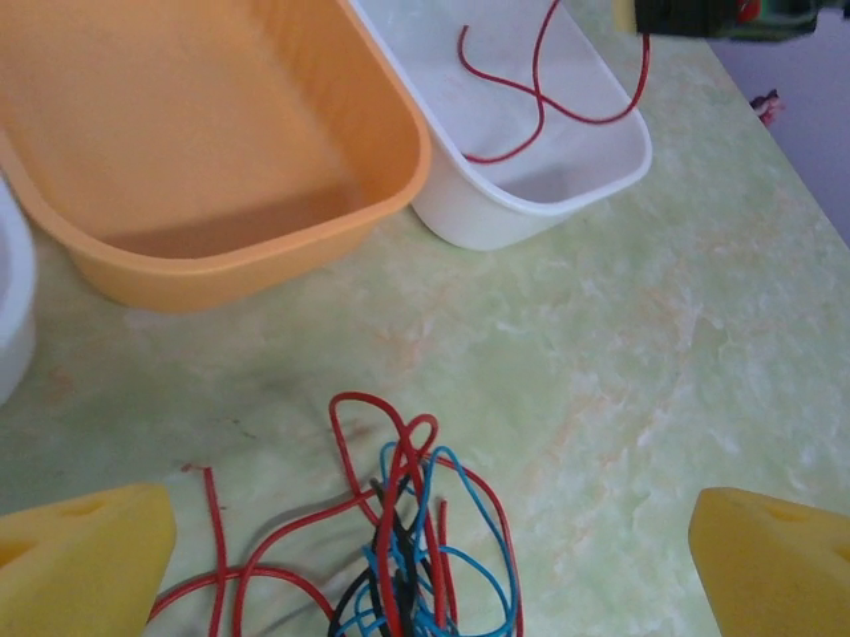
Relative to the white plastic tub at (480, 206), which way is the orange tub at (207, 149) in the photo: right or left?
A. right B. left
B. left
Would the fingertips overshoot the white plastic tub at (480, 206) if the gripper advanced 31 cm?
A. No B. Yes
B. Yes
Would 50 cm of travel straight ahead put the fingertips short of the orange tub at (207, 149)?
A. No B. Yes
A. No
